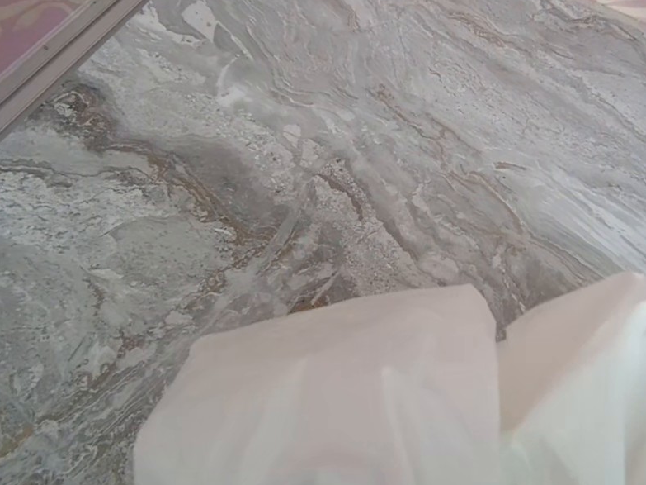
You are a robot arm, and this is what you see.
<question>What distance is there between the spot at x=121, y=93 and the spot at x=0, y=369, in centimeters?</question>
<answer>Best guess: 15.9 centimeters.</answer>
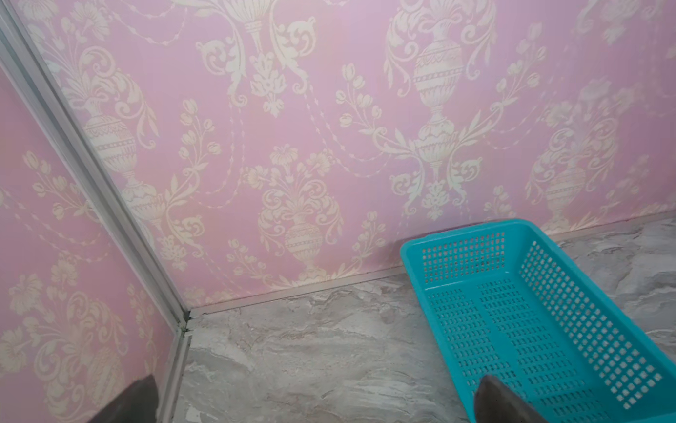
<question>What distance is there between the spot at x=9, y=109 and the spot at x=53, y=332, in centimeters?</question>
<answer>Best guess: 29.2 centimeters.</answer>
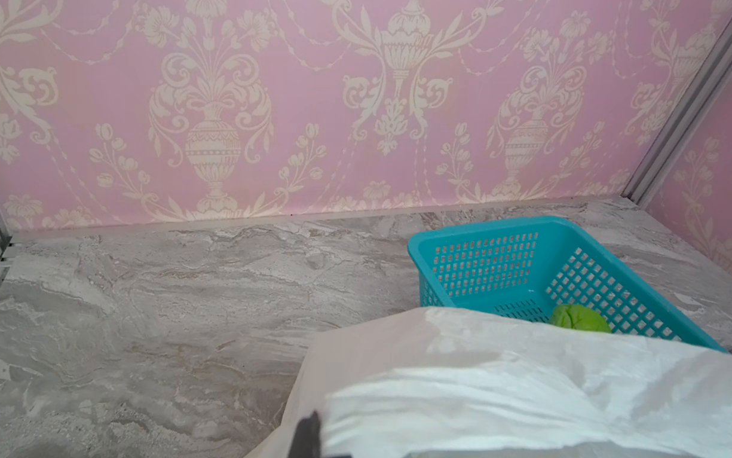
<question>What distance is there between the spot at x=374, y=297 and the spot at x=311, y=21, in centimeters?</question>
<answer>Best guess: 36.0 centimeters.</answer>
